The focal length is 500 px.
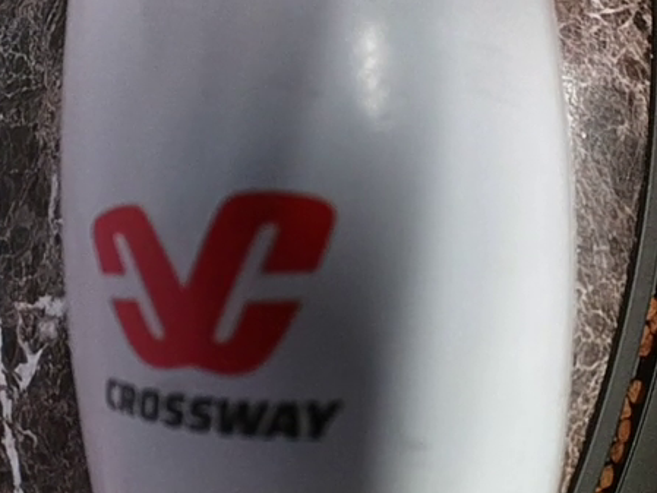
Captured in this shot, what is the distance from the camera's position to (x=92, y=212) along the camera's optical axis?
0.054 meters

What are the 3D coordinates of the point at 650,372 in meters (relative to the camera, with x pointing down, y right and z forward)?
(0.042, 0.111, 0.145)

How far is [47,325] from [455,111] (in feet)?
0.560

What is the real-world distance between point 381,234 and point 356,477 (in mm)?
25

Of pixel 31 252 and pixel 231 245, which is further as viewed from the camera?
pixel 31 252

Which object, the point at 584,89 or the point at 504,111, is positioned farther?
the point at 584,89

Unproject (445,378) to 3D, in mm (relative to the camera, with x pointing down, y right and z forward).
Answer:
(13, 12, 50)

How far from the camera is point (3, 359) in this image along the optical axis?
16.8cm

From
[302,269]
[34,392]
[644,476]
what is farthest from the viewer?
[34,392]

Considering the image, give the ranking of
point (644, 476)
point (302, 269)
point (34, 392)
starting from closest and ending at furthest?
point (302, 269) → point (644, 476) → point (34, 392)

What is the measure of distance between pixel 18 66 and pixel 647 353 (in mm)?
268

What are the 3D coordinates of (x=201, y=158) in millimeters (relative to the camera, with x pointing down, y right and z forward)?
(-9, -13, 49)

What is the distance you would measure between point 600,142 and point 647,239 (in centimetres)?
3.6

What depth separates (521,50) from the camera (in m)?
0.055

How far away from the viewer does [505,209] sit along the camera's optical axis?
0.053 meters

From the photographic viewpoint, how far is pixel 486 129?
52 millimetres

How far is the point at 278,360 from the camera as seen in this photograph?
48mm

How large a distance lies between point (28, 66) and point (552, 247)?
0.207 meters

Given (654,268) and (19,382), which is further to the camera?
(19,382)

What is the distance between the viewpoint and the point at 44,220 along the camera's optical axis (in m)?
0.169

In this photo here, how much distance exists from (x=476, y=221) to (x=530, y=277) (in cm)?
1.0

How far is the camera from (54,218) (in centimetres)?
16.8

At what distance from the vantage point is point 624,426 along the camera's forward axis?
145 mm
